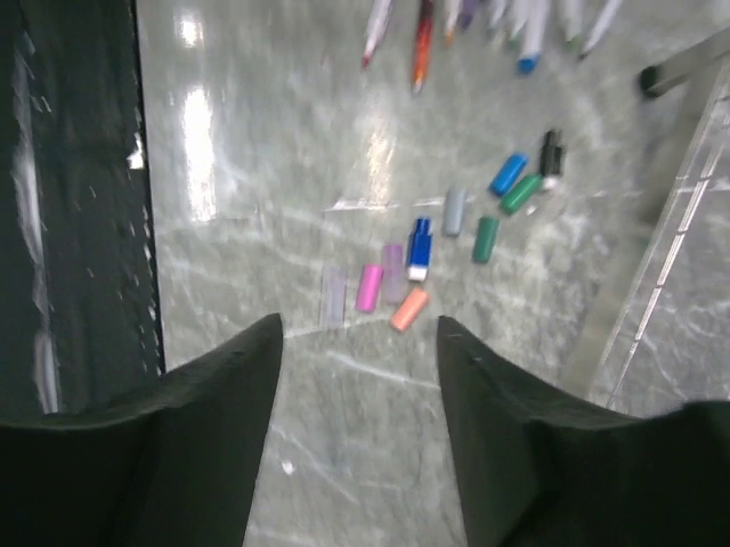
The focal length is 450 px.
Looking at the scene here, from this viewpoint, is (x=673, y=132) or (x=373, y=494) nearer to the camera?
(x=673, y=132)

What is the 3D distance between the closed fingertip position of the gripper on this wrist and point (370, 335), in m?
0.16

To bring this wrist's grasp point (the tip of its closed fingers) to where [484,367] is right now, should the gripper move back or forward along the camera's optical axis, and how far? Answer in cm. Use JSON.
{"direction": "back", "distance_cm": 5.2}

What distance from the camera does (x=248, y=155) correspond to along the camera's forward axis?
0.29 meters

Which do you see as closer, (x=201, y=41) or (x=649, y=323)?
(x=201, y=41)

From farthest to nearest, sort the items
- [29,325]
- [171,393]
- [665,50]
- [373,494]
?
[665,50], [373,494], [29,325], [171,393]

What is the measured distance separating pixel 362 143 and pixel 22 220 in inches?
8.41

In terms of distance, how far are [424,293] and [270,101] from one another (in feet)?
0.53

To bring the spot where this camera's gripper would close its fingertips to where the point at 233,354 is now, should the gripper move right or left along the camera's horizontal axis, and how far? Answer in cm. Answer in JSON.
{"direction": "left", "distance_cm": 2.8}

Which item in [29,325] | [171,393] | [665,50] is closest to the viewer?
[171,393]

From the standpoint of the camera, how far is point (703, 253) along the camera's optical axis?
342 mm

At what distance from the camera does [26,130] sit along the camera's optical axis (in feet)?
0.87

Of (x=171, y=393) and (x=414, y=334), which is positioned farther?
(x=414, y=334)

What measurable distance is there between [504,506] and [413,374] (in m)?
0.24

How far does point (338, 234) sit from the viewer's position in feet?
0.98

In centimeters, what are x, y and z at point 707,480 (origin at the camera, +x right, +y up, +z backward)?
(2.5, -1.5, -3.3)

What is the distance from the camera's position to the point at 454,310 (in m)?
0.31

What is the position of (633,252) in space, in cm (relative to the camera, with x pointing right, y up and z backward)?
(15.3, 1.1, -26.2)

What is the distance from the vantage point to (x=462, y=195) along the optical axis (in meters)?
0.30

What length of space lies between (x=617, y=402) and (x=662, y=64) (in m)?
0.25

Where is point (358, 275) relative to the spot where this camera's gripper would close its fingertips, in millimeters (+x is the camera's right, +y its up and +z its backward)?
(-5, 16, -153)

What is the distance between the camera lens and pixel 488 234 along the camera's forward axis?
12.02 inches

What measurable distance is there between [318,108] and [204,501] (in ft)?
0.85

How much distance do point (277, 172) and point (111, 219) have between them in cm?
10.7

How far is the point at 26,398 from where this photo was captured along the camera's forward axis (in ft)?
0.89

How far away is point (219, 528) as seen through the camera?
92 millimetres

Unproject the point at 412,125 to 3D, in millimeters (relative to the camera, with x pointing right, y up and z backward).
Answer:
(26, 99, -304)
